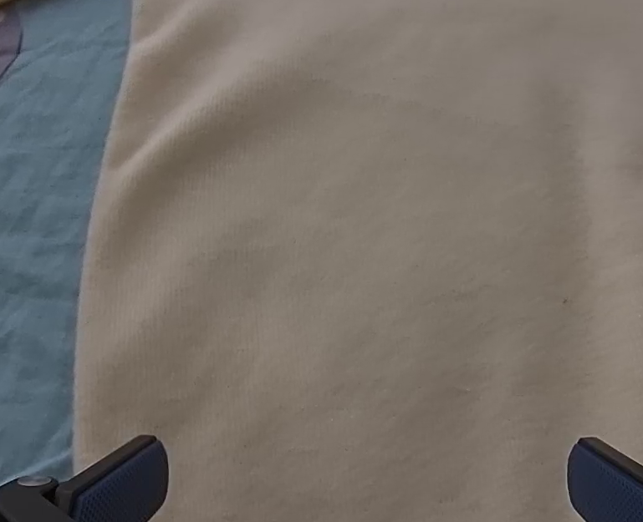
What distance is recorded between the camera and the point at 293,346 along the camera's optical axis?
0.665ft

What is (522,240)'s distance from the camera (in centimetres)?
21.9

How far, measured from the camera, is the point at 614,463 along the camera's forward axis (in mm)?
113

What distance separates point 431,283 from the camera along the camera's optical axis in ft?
0.694

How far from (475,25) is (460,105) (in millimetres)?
56

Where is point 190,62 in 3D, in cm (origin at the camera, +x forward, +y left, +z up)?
(26.5, 5.9, 8.9)

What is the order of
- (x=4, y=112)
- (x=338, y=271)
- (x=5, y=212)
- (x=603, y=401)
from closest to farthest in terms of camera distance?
(x=603, y=401) < (x=338, y=271) < (x=5, y=212) < (x=4, y=112)

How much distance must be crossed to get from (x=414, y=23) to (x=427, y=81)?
0.128 feet

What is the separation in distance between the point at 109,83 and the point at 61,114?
0.026m

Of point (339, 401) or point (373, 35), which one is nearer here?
point (339, 401)

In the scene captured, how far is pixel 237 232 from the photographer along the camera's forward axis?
224 millimetres

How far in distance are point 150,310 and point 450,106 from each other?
144mm

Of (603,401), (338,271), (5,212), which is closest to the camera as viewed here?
(603,401)

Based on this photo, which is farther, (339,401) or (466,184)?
(466,184)

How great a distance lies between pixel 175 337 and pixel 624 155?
7.44 inches

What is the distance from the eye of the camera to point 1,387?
7.92 inches

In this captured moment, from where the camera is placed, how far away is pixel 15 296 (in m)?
0.219

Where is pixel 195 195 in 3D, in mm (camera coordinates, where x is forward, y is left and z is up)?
(231, 48, 25)

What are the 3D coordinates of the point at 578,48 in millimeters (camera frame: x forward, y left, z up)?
(269, -121, 104)

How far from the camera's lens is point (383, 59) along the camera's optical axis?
0.868ft

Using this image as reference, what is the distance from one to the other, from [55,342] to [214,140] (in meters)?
0.099

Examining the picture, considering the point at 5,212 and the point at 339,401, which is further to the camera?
the point at 5,212

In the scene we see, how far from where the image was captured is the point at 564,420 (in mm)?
185
